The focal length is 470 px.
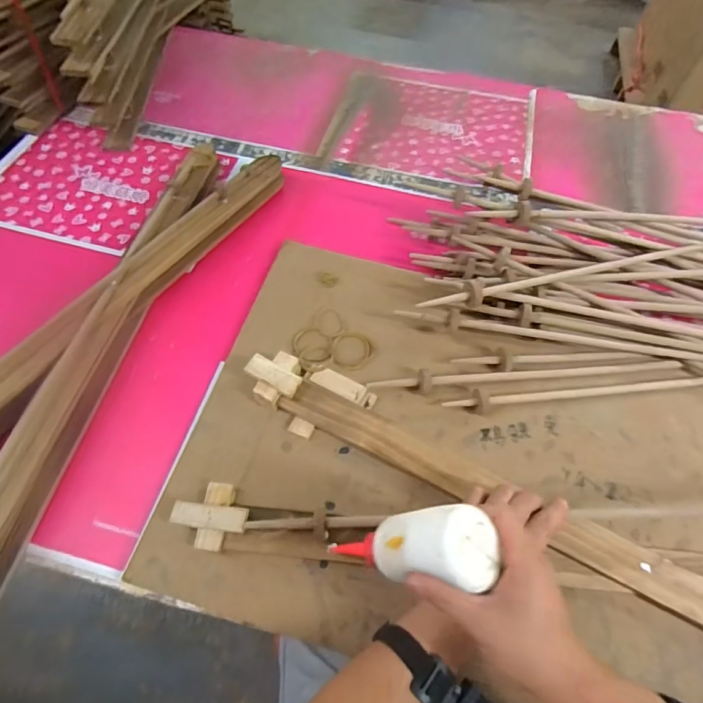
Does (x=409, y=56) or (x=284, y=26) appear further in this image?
(x=284, y=26)

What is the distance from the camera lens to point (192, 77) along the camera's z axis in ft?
3.133

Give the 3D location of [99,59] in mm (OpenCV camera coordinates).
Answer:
(-397, -461, 741)

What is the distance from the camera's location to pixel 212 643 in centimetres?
95.4

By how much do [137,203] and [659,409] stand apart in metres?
0.822

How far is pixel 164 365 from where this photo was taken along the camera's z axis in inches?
25.51

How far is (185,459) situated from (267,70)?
0.817 metres

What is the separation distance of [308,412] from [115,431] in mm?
248

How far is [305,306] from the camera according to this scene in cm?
67.5

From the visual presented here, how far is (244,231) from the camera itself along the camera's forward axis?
2.471 feet

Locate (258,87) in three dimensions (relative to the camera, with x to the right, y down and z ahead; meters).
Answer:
(-0.189, -0.536, 0.953)

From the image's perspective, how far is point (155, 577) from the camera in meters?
0.499

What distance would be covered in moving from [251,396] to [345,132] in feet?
1.877

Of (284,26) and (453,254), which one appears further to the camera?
(284,26)

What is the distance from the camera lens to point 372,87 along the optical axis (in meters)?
0.958

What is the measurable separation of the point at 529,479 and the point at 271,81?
2.932 feet

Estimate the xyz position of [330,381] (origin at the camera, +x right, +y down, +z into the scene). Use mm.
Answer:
(-27, 38, 594)

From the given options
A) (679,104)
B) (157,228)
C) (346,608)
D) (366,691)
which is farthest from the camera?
(679,104)

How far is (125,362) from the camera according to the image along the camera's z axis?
61.7cm

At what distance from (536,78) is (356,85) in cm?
147.5

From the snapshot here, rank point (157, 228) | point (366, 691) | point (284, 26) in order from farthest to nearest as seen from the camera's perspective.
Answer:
point (284, 26), point (157, 228), point (366, 691)

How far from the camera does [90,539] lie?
1.784 ft

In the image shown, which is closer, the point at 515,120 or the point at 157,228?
the point at 157,228
